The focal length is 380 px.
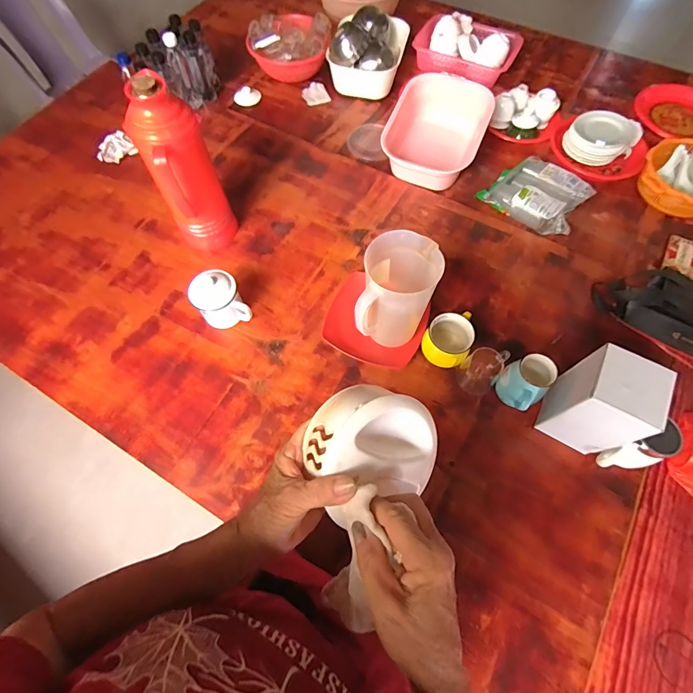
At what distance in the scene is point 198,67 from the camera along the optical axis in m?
1.152

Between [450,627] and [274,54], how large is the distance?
1479mm

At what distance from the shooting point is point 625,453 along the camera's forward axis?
2.123 feet

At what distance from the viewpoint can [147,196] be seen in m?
1.059

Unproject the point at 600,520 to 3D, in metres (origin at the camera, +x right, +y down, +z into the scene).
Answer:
(0.452, 0.308, 0.681)

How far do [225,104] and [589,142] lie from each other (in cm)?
108.4

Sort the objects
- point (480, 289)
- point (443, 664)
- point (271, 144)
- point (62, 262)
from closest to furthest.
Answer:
point (443, 664), point (480, 289), point (62, 262), point (271, 144)

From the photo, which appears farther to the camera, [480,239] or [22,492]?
[22,492]

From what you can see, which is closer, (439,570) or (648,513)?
(439,570)

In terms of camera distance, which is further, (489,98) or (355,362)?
(489,98)

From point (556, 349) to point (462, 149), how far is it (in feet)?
2.017

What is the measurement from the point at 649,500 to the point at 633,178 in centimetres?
85.5

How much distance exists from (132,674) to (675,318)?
0.992 meters

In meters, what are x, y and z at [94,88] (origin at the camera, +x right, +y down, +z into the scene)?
(-0.796, -0.818, 1.214)

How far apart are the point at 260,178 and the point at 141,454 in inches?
30.05

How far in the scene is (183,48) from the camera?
3.591ft

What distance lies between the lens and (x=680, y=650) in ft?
1.964

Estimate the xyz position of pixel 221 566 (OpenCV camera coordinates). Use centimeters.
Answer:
(-10.2, 17.9, 31.3)

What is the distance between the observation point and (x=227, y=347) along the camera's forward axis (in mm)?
834

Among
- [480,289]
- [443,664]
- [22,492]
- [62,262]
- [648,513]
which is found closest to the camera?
[443,664]

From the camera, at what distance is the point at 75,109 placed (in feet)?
3.909

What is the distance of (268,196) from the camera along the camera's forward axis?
1.029m

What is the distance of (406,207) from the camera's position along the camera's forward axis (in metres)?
0.994
